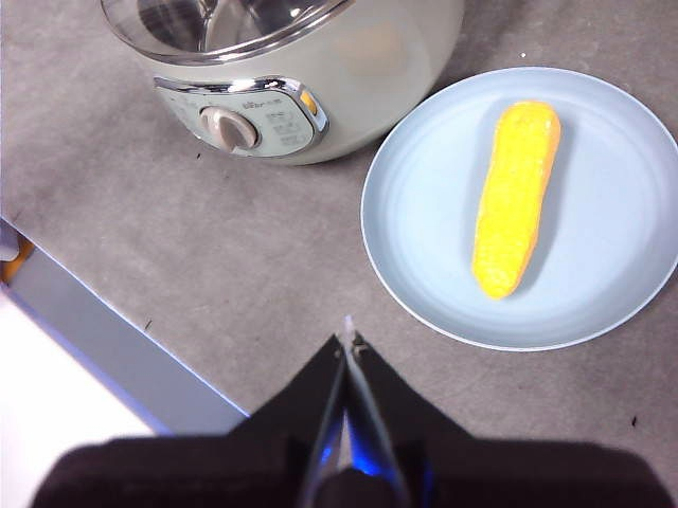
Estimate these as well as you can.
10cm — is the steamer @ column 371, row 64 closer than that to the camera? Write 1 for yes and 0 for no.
0
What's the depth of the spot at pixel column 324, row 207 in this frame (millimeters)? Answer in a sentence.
The depth of the spot at pixel column 324, row 207 is 379mm.
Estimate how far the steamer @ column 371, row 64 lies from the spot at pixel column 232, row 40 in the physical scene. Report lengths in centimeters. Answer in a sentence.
The estimated distance from the steamer @ column 371, row 64 to the spot at pixel column 232, row 40 is 16.3cm.
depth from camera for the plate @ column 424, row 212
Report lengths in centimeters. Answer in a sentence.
From the lens, the plate @ column 424, row 212 is about 34.7cm away.
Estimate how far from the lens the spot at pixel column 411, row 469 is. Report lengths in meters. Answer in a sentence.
Measured from the camera, the spot at pixel column 411, row 469 is 0.065m away.
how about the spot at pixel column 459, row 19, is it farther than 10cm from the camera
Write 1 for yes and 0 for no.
1
